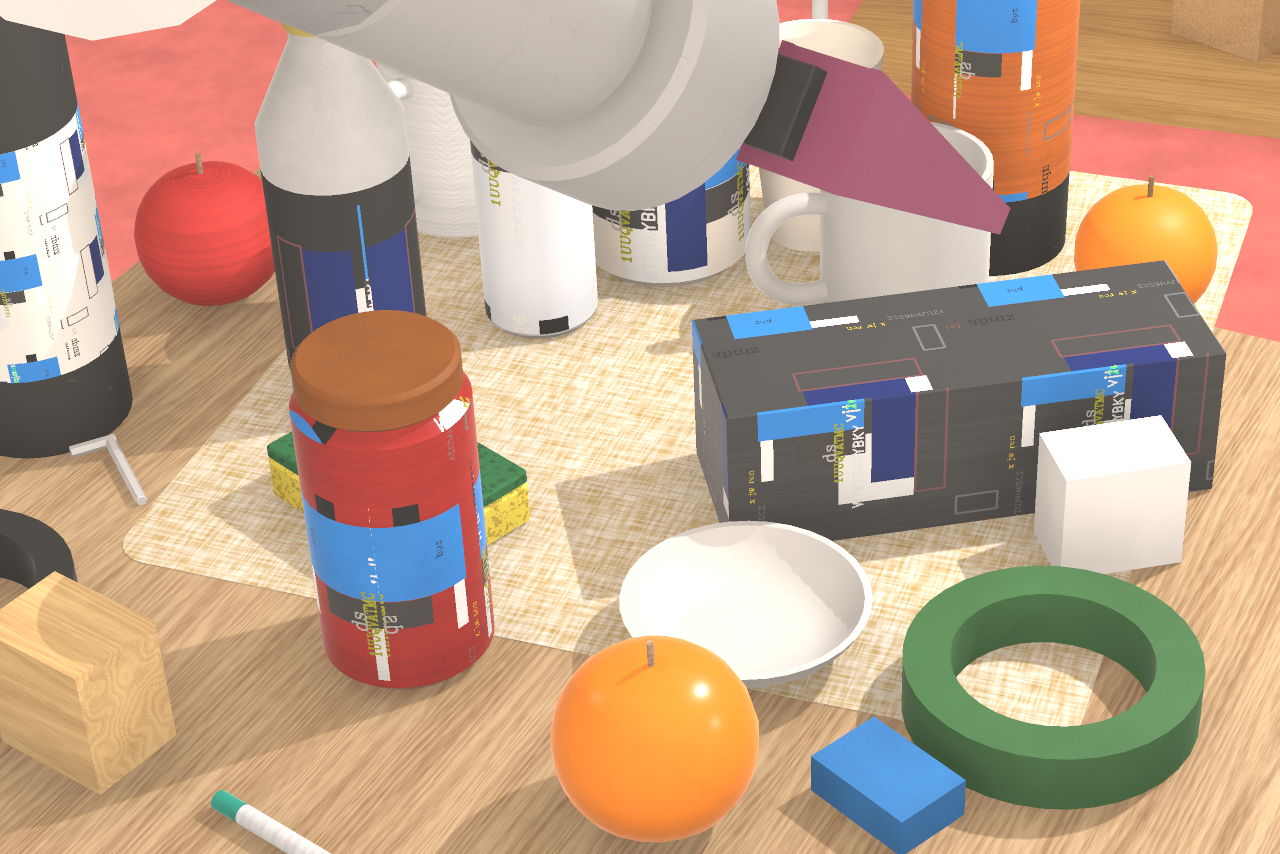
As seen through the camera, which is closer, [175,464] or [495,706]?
[495,706]

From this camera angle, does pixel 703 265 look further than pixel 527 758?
Yes

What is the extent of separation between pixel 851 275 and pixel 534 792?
0.32m

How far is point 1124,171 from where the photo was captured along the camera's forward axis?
2.57 meters

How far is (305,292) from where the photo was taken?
1.10 m

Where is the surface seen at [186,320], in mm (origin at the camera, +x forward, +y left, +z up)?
(1215, 215, 51)

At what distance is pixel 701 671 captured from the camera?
0.89m

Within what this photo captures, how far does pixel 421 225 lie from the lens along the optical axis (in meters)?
1.27

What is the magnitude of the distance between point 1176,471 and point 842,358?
0.14m

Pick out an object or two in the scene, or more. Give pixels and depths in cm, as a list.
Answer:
- jar (392, 498): 92.8 cm
- bowl (751, 597): 101.8 cm

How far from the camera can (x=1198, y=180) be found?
2548 millimetres

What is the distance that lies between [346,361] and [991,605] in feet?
0.86

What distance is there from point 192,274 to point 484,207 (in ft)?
0.47

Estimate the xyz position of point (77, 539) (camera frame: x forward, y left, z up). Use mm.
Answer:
(1076, 237, -47)

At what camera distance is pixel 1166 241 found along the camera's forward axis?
3.739 ft

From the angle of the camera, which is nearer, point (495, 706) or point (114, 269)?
point (495, 706)

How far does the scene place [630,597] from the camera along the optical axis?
1.00 meters

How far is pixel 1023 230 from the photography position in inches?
47.43
